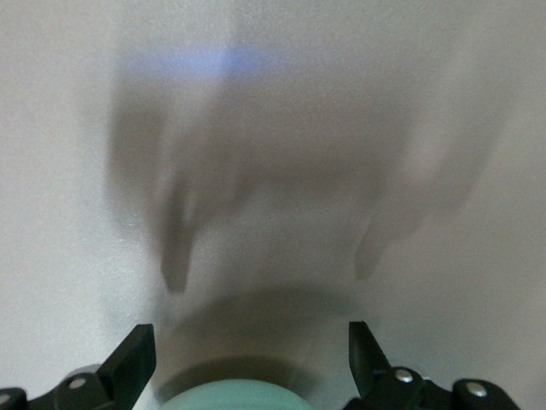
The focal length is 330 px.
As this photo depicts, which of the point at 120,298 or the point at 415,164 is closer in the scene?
the point at 415,164

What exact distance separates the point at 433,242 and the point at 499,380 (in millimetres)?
129

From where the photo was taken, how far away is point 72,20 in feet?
0.352

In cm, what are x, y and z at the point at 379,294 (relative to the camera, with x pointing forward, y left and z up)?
(17.3, -5.5, -4.6)

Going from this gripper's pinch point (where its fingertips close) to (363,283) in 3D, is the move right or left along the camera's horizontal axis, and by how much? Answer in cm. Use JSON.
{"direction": "right", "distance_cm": 5.6}

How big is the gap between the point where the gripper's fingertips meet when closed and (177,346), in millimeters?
49

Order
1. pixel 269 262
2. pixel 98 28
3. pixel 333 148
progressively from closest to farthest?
pixel 98 28 < pixel 333 148 < pixel 269 262

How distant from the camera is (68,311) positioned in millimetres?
164

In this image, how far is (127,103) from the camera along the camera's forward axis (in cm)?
12.1

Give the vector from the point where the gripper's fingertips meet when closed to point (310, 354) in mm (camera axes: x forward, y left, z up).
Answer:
(27, -32, -26)

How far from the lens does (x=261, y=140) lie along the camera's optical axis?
5.16 inches

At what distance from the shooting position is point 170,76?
4.63 inches

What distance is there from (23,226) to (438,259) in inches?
7.61

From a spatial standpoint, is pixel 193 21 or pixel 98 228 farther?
pixel 98 228

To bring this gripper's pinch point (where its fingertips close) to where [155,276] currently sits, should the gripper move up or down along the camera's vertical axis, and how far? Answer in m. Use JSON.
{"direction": "up", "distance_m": 0.026}

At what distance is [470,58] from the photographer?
122mm

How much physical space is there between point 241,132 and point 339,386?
170 mm

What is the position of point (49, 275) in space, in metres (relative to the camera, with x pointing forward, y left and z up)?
(0.153, 0.106, -0.032)

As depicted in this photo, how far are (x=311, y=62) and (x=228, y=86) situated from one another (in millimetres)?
32

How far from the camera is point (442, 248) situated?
0.163 meters

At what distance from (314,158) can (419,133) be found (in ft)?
0.144

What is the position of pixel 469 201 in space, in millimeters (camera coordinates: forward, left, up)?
(151, -90, 2)

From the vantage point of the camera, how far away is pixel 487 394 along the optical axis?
92mm

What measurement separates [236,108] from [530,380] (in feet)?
0.829

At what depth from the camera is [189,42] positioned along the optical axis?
113mm

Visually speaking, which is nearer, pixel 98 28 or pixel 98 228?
pixel 98 28

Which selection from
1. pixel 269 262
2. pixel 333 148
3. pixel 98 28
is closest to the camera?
pixel 98 28
